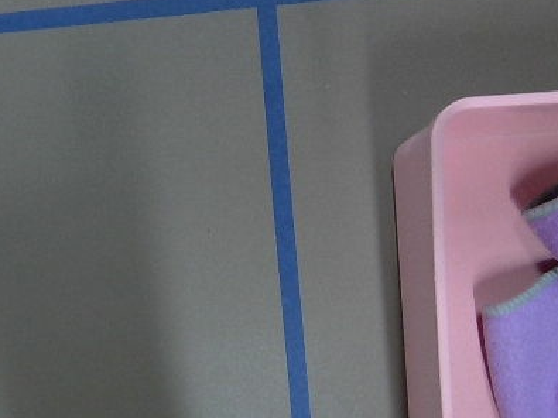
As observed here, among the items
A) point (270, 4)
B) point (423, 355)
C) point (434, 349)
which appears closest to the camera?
point (434, 349)

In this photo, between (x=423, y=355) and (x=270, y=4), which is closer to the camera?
(x=423, y=355)

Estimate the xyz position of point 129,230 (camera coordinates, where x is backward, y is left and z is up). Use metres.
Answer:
(-0.338, 0.079, -0.012)

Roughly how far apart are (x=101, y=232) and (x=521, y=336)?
0.22m

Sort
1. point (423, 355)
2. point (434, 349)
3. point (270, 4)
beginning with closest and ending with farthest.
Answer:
1. point (434, 349)
2. point (423, 355)
3. point (270, 4)

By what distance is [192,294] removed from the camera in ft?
1.12

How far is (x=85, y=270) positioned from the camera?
0.34m

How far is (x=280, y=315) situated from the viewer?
1.132ft

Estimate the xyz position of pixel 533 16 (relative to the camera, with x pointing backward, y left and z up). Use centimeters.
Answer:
(-34.6, -12.8, 9.8)

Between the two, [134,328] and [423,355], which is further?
[134,328]

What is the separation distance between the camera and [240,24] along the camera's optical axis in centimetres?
33.7

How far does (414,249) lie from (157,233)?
0.432ft

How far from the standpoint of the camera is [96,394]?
342 millimetres

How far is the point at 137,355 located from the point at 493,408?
188 mm

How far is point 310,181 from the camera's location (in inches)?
13.49

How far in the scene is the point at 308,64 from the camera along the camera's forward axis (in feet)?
1.11

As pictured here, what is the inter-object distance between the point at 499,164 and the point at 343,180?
7.9 centimetres

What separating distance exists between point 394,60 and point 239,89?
8.1 cm

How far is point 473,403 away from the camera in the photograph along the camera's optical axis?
35.0 centimetres

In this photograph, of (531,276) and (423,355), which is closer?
(423,355)

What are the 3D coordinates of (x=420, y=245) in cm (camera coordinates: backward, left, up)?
(-27.9, -5.9, -1.5)

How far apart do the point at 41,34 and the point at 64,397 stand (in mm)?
193

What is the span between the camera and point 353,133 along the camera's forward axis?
34.3 cm
